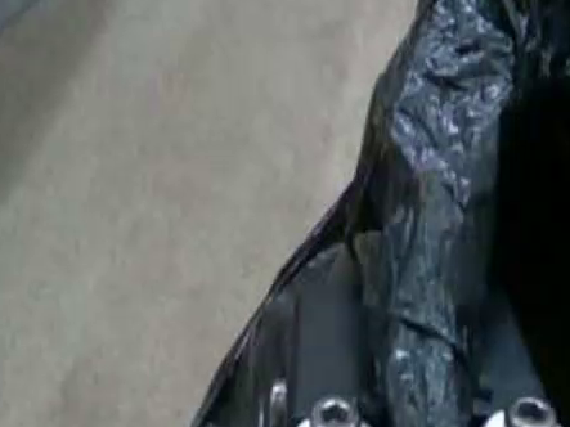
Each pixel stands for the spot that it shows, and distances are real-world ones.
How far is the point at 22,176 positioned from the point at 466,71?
0.615 m

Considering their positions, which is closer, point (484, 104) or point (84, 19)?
point (484, 104)

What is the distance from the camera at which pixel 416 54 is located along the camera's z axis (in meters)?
0.126

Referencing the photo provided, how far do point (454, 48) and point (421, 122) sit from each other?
0.052 feet

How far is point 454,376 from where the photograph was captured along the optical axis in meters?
0.096

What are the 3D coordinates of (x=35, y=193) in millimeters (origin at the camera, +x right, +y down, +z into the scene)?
(-247, -14, 652)

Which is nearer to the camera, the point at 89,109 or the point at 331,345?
the point at 331,345

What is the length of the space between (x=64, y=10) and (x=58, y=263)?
319 millimetres

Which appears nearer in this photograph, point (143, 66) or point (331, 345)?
point (331, 345)

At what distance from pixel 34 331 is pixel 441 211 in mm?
520

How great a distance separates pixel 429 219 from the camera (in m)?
0.108

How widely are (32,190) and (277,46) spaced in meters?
0.344

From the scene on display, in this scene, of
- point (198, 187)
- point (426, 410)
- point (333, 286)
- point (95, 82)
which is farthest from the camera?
point (95, 82)

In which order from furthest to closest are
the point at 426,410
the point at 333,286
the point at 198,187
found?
the point at 198,187, the point at 333,286, the point at 426,410

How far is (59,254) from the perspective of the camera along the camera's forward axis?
2.010ft

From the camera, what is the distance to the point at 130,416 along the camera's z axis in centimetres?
52.6

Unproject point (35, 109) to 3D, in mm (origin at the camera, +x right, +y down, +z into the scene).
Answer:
(-270, -84, 719)

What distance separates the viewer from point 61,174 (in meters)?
0.670

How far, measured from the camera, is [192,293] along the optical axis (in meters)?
0.606

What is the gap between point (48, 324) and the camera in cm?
56.6

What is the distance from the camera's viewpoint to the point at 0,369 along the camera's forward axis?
0.536 meters

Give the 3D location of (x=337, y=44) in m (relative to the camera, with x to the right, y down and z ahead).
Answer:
(0.075, -0.171, 0.868)

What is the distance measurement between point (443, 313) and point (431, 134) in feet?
0.094
